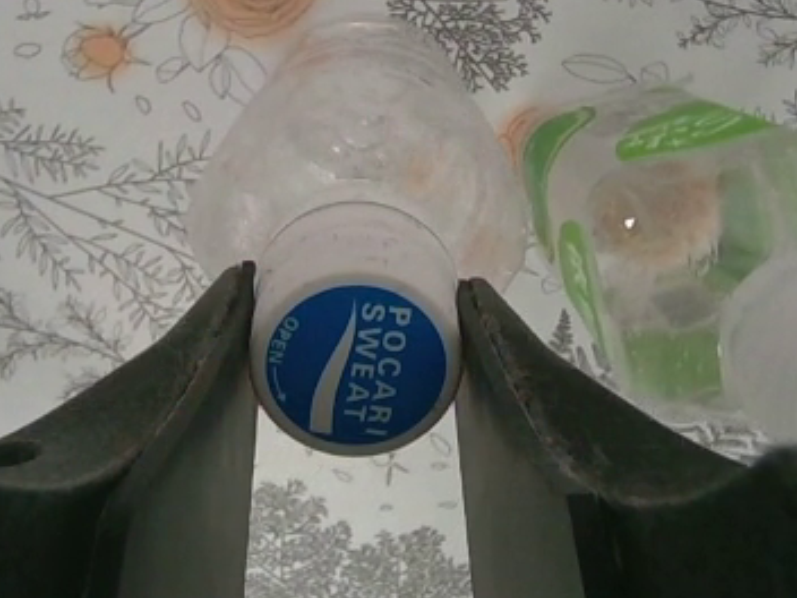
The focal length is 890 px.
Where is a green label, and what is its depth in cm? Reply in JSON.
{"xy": [696, 123], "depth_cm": 20.1}
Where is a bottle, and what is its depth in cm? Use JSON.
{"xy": [766, 282], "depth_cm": 14.8}
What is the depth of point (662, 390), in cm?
17.9
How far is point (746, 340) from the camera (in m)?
0.14
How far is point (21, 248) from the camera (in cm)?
29.4
